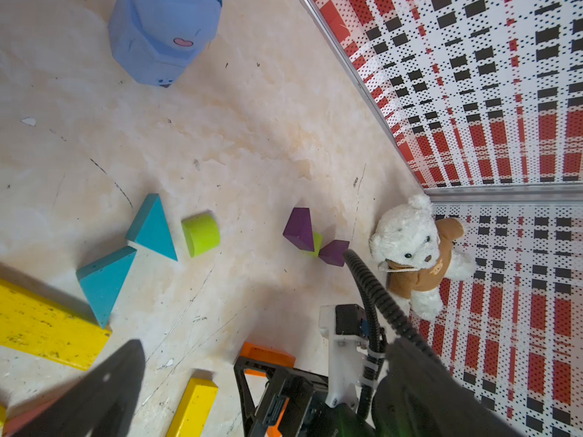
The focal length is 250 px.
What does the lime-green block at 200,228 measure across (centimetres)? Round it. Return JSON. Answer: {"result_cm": 3}
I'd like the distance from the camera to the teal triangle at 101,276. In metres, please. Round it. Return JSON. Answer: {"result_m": 0.18}
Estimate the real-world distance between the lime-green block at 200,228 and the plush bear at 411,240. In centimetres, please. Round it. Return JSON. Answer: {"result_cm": 40}
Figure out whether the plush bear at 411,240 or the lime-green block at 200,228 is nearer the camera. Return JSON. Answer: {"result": "lime-green block"}
